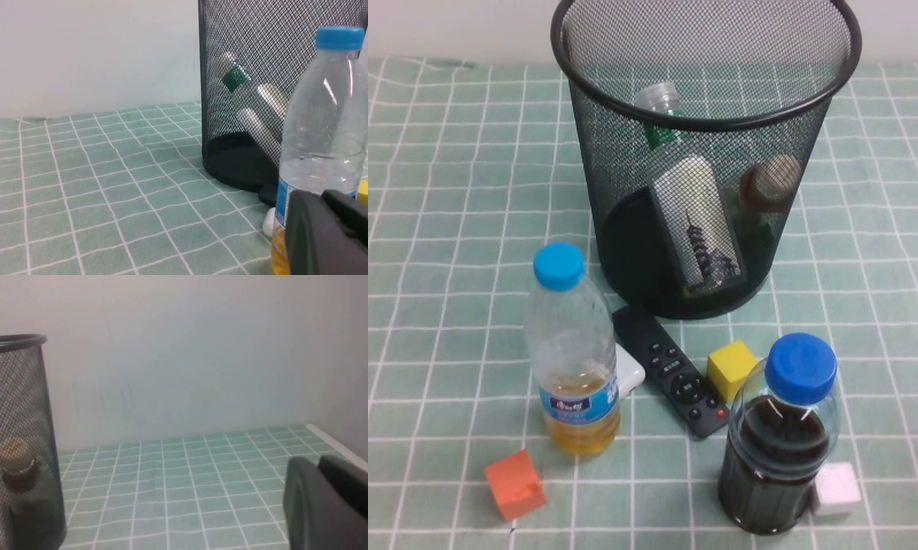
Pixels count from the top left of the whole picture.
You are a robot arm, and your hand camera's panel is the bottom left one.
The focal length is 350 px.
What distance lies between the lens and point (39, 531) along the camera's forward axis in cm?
43.2

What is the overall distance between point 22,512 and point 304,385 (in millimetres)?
594

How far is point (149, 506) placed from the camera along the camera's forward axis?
54.1cm

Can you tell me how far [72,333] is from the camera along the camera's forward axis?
0.700m

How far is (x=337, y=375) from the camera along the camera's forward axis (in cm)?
74.7

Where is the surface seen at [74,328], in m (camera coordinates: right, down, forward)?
(-0.213, -0.182, 0.696)

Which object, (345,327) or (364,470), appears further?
(345,327)

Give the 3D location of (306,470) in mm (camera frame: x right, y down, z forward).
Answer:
(37, 15, 104)

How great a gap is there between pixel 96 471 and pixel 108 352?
0.243m

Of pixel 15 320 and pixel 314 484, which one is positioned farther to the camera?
pixel 15 320

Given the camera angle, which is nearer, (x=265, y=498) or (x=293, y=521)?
(x=293, y=521)

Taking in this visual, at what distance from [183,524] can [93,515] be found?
0.143 meters

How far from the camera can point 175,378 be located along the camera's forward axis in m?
0.738

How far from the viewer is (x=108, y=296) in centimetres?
67.9

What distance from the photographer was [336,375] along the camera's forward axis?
0.748 metres

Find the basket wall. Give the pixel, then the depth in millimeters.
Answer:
[28,389], 386 millimeters

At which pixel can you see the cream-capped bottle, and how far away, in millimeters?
(17, 464), 392 millimeters

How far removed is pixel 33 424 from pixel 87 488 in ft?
0.805

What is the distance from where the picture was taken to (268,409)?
768 mm
